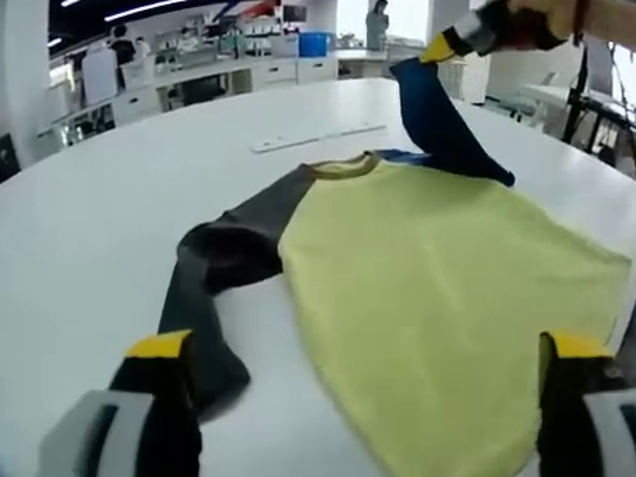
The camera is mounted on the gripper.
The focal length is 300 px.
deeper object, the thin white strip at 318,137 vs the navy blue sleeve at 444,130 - The thin white strip.
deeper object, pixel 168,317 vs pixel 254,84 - Pixel 254,84.
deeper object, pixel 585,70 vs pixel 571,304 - Pixel 585,70.
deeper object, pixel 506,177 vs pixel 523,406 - Pixel 506,177.
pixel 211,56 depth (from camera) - 318.1 cm.
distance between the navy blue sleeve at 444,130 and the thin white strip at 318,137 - 27.0 cm.
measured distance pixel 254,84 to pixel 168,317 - 234.6 cm.
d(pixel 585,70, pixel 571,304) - 90.7 cm.
